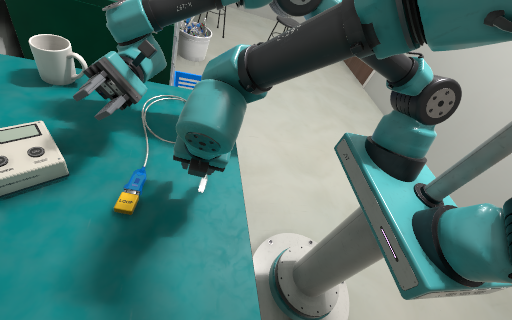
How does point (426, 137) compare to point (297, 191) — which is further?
point (297, 191)

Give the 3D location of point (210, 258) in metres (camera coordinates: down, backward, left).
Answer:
(0.186, -0.474, 0.086)

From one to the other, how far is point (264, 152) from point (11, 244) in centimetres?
156.4

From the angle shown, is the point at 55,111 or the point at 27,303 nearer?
the point at 27,303

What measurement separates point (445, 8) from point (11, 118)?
752mm

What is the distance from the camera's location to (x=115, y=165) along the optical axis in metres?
0.542

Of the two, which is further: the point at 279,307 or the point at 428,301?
the point at 428,301

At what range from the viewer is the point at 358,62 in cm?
351.2

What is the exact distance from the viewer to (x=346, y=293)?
1286mm

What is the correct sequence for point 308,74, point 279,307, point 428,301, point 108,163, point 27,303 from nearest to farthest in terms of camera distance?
point 27,303 < point 108,163 < point 279,307 < point 428,301 < point 308,74

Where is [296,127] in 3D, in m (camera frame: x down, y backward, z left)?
(-0.290, -2.237, -0.361)

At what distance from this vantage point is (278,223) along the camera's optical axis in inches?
58.89

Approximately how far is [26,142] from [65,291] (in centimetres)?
27.6

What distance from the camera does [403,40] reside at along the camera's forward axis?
0.756 ft

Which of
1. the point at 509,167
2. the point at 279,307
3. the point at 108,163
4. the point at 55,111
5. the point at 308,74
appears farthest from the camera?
the point at 308,74

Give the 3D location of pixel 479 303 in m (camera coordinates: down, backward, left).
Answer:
(0.900, -1.573, -1.402)

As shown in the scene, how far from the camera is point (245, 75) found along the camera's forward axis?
0.322 metres

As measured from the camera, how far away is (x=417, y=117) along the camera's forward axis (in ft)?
2.214

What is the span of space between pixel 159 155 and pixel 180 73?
1.355 m

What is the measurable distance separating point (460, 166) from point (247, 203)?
1.087 metres

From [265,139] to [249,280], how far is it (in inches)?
61.69

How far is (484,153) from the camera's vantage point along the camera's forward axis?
1.898 feet

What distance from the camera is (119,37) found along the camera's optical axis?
51.8 centimetres
